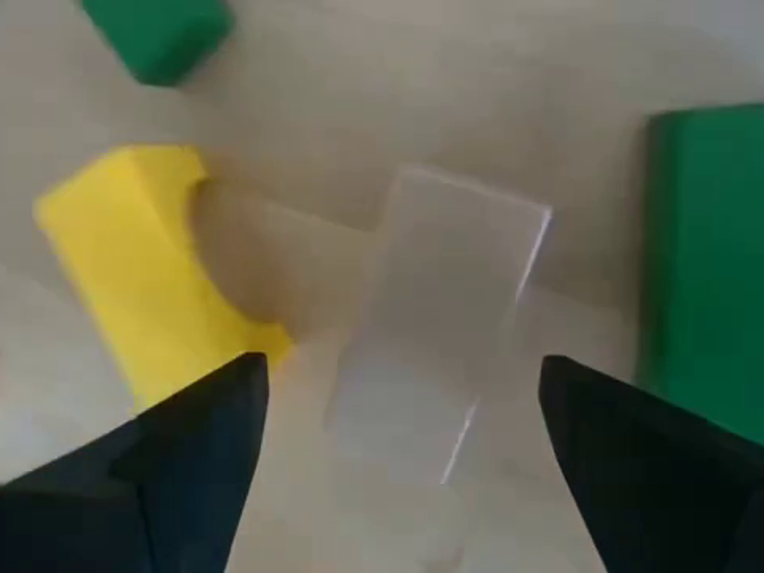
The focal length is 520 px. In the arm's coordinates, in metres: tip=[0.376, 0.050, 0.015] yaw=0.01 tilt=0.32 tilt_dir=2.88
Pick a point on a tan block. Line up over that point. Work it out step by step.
Tan block: at (446, 311)
Spot straight below the gripper: (413, 365)
Gap right in the image ≈ 0.007 m
Gap up in the image ≈ 0.013 m
Image right, in the arm's axes = (cos(yaw), sin(yaw)) = (cos(0.01), sin(0.01)) = (1.000, 0.010)
Image up, in the arm's axes = (-sin(yaw), cos(yaw)) = (-0.010, 1.000)
Move = gap right · image right + gap up · image up = 0.007 · (1.000, 0.010) + 0.013 · (-0.010, 1.000) = (0.007, 0.013) m
New position = tip + move = (0.376, 0.050) + (0.007, 0.013) = (0.383, 0.063) m
Distance to move = √(0.007² + 0.013²) = 0.015 m
Lined up before moving (within 0.02 m)? 0.015 < 0.02, so yes
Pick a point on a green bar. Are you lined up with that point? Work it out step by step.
Green bar: at (728, 239)
Spot straight below the gripper: (413, 365)
Gap right in the image ≈ 0.058 m
Gap up in the image ≈ 0.029 m
Image right, in the arm's axes = (cos(yaw), sin(yaw)) = (cos(0.01), sin(0.01)) = (1.000, 0.010)
Image up, in the arm's axes = (-sin(yaw), cos(yaw)) = (-0.010, 1.000)
Move = gap right · image right + gap up · image up = 0.058 · (1.000, 0.010) + 0.029 · (-0.010, 1.000) = (0.058, 0.030) m
New position = tip + move = (0.376, 0.050) + (0.058, 0.030) = (0.434, 0.080) m
Distance to move = √(0.058² + 0.030²) = 0.065 m
Lined up (within 0.02 m)? 0.065 ≥ 0.02, so no
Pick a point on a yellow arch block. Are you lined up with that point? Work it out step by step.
Yellow arch block: at (142, 263)
Spot straight below the gripper: (413, 365)
Gap right in the image ≈ -0.061 m
Gap up in the image ≈ 0.021 m
Image right, in the arm's axes = (cos(yaw), sin(yaw)) = (cos(0.01), sin(0.01)) = (1.000, 0.010)
Image up, in the arm's axes = (-sin(yaw), cos(yaw)) = (-0.010, 1.000)
Move = gap right · image right + gap up · image up = -0.061 · (1.000, 0.010) + 0.021 · (-0.010, 1.000) = (-0.061, 0.020) m
New position = tip + move = (0.376, 0.050) + (-0.061, 0.020) = (0.315, 0.070) m
Distance to move = √((-0.061)² + 0.020²) = 0.064 m
Lined up (within 0.02 m)? 0.064 ≥ 0.02, so no
